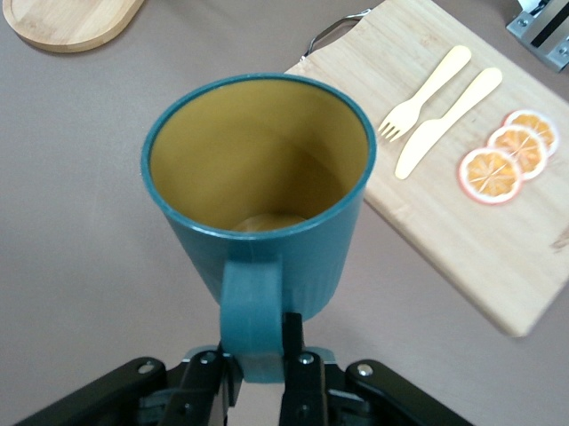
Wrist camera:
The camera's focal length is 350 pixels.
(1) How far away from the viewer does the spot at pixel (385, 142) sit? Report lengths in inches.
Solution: roughly 13.3in
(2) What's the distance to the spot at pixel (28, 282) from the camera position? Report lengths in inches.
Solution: roughly 11.5in
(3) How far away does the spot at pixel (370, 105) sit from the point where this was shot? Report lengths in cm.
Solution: roughly 35.1cm
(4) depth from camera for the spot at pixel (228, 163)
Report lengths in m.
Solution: roughly 0.161m
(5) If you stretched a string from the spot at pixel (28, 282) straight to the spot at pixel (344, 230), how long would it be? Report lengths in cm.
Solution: roughly 30.5cm
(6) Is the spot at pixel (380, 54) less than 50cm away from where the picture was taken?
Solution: yes
